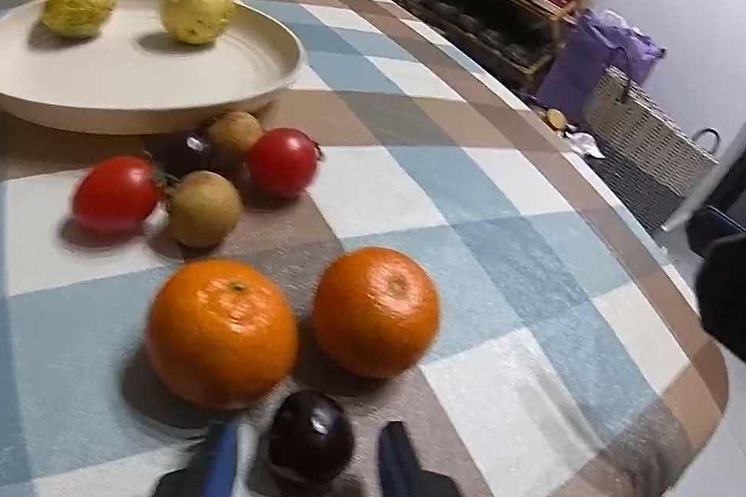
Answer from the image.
with the small dark plum at (x=309, y=448) as reference, is the cream plate at (x=134, y=91) up or down in the image
up
Is the small dark plum at (x=309, y=448) wider than 0.01 m across? True or false?
True.
Pretend the robot grabs the small dark plum at (x=309, y=448) and brings it to the cream plate at (x=134, y=91). Does the gripper carry it left or right in the frame?
left
Which is it for the cream plate at (x=134, y=91) to reach the small dark plum at (x=309, y=448): farther from the camera, or closer to it?
closer
